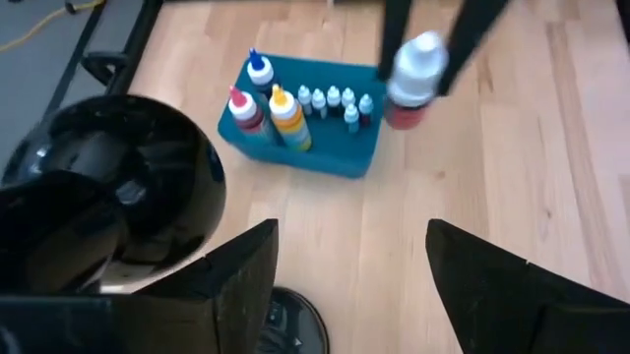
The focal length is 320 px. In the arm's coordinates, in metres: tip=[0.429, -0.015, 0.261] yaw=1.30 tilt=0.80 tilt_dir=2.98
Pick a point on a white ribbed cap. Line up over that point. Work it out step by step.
White ribbed cap: pixel (420, 60)
Spot straight below the gripper: (355, 302)
Error right in the image ~ 0.026 m
Error up in the image ~ 0.045 m
Image right, in the arm's axes = (cos(yaw), sin(yaw)) = (cos(1.30), sin(1.30)) = (0.267, 0.964)
Image up, in the arm's axes = (-sin(yaw), cos(yaw)) = (-0.964, 0.267)
Move = error right * image right + error up * image up = 0.026 * (0.267, 0.964) + 0.045 * (-0.964, 0.267) = (-0.036, 0.037) m
New position = tip + move = (0.429, -0.015) + (-0.036, 0.037) = (0.393, 0.022) m
Length of the move = sqrt((-0.036)**2 + 0.037**2) = 0.052 m
Lined up before the move (within 0.02 m)? 0.052 >= 0.02, so no
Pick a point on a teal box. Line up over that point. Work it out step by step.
Teal box: pixel (298, 73)
Spot straight below the gripper: (355, 302)
Error right in the image ~ -0.056 m
Error up in the image ~ 0.265 m
Image right, in the arm's axes = (cos(yaw), sin(yaw)) = (cos(1.30), sin(1.30)) = (0.267, 0.964)
Image up, in the arm's axes = (-sin(yaw), cos(yaw)) = (-0.964, 0.267)
Move = error right * image right + error up * image up = -0.056 * (0.267, 0.964) + 0.265 * (-0.964, 0.267) = (-0.270, 0.017) m
New position = tip + move = (0.429, -0.015) + (-0.270, 0.017) = (0.159, 0.002) m
Length of the move = sqrt((-0.270)**2 + 0.017**2) = 0.271 m
Lined up before the move (within 0.02 m)? 0.271 >= 0.02, so no
